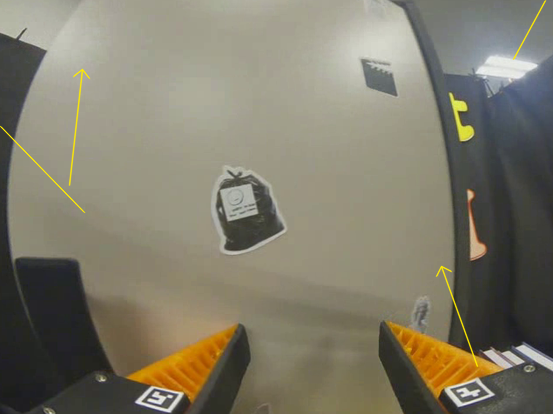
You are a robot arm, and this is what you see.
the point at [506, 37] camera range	151.0 cm
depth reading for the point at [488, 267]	87.4 cm
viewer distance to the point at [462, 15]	145.2 cm
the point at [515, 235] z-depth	86.0 cm
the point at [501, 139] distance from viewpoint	99.7 cm
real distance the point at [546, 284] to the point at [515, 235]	28.9 cm
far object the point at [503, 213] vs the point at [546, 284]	the point at [503, 213]
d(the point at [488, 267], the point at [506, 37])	255.3 cm
